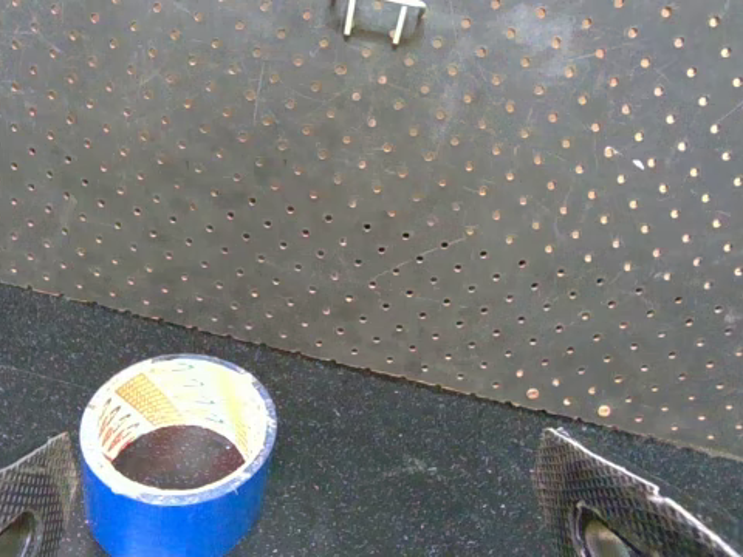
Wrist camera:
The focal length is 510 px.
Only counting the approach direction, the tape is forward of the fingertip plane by 13.7 centimeters.
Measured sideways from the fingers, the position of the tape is 7.1 centimeters left.
